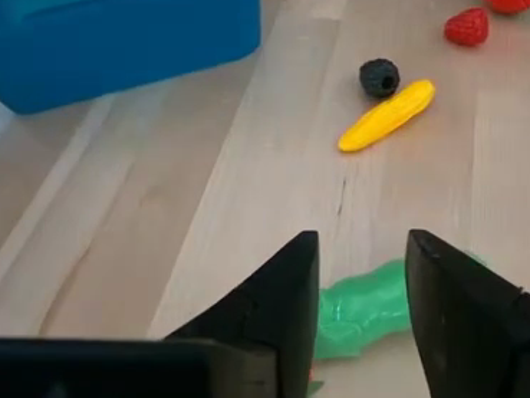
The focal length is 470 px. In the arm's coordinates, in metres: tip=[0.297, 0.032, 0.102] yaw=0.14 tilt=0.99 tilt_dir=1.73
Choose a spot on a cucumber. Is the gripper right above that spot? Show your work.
Cucumber: at (366, 312)
Where the gripper would land: (346, 364)
Gap right in the picture ≈ 0.009 m
Gap up in the picture ≈ 0.016 m
Picture right, in the arm's axes = (cos(yaw), sin(yaw)) = (cos(0.14), sin(0.14)) = (0.990, 0.140)
Picture up, in the arm's axes = (-sin(yaw), cos(yaw)) = (-0.140, 0.990)
Move = gap right × picture right + gap up × picture up = 0.009 × (0.990, 0.140) + 0.016 × (-0.140, 0.990) = (0.007, 0.017) m
Target = tip + move = (0.297, 0.032) + (0.007, 0.017) = (0.304, 0.049) m
Length of the move = √(0.007² + 0.017²) = 0.018 m
Lined up (within 0.02 m)? 0.018 < 0.02, so yes
